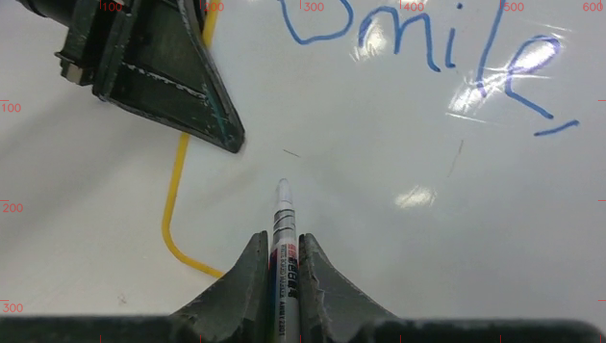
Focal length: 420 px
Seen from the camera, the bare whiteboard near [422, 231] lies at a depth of 25 centimeters.
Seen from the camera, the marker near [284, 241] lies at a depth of 14 centimeters.
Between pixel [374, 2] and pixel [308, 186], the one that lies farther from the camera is pixel [308, 186].
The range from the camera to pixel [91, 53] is 22 centimeters.
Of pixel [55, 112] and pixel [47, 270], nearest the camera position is pixel [47, 270].
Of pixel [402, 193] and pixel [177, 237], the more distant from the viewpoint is pixel [177, 237].
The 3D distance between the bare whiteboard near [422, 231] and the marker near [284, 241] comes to 14 centimeters.
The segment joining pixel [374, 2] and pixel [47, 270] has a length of 29 centimeters.
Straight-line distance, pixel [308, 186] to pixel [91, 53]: 14 centimeters.
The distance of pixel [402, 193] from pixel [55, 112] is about 32 centimeters.
